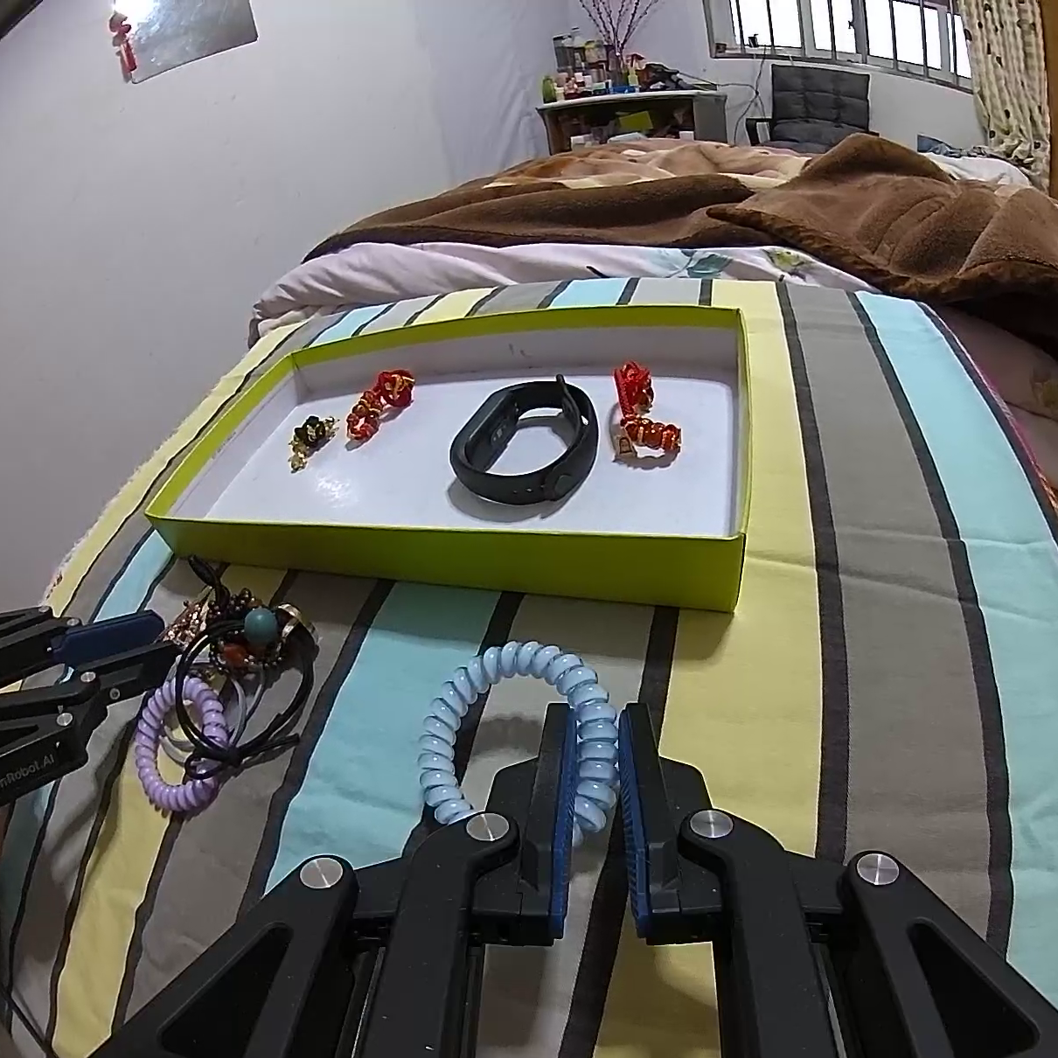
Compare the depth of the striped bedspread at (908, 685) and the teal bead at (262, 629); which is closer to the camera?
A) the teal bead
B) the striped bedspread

B)

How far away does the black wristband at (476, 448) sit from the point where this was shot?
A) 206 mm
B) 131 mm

A)

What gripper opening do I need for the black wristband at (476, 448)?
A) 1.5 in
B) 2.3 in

B)

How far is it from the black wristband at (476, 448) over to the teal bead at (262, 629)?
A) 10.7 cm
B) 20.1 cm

A)

